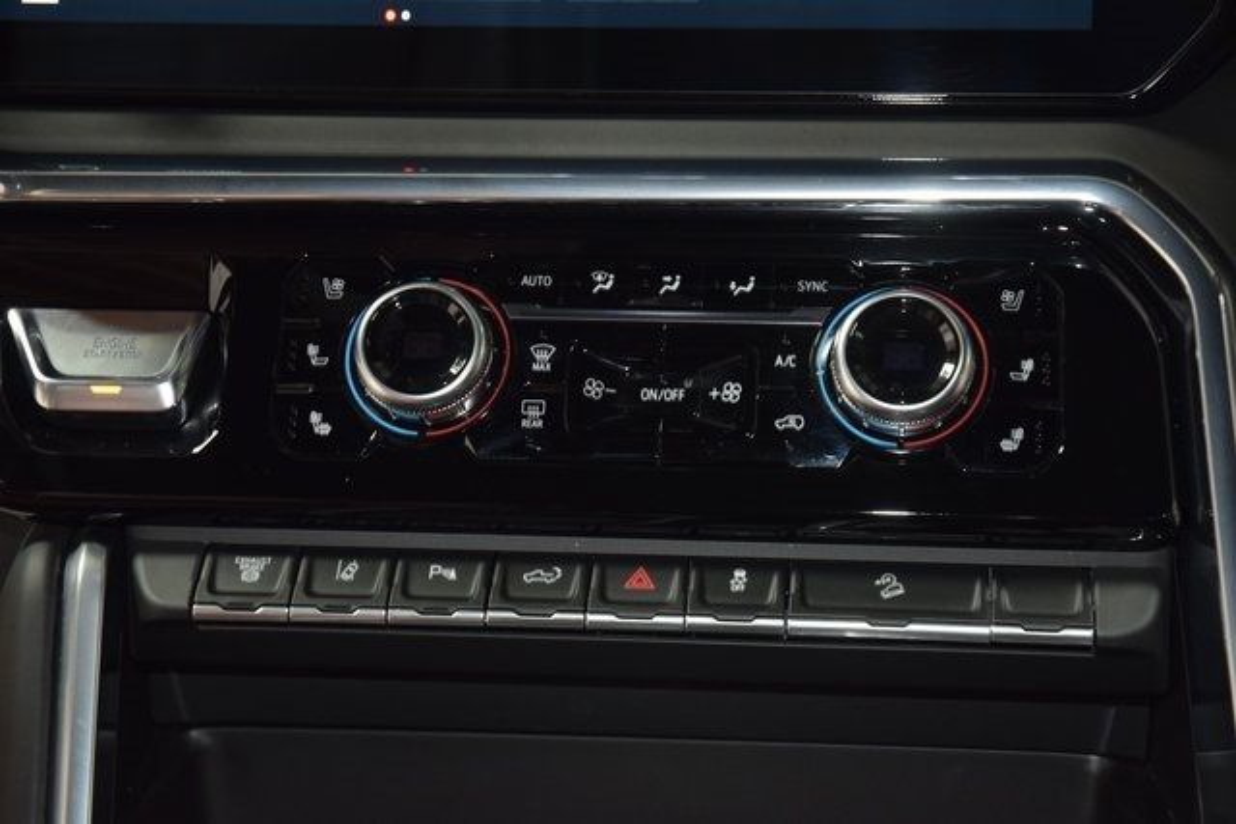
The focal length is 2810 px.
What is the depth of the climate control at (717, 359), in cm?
66.4
